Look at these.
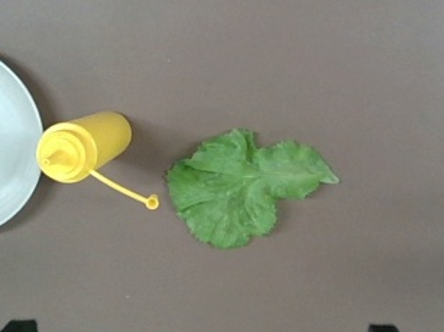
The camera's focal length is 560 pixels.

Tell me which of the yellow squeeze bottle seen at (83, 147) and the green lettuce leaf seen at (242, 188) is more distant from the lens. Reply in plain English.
Of the yellow squeeze bottle seen at (83, 147) and the green lettuce leaf seen at (242, 188), the one with the larger depth is the green lettuce leaf.
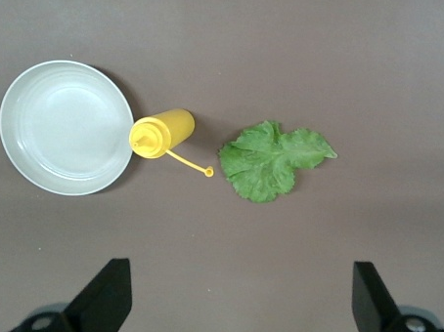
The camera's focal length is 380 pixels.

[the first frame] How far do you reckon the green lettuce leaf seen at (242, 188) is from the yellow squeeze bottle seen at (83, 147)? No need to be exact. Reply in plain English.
The 3D distance between the green lettuce leaf seen at (242, 188) and the yellow squeeze bottle seen at (83, 147) comes to 0.19 m.
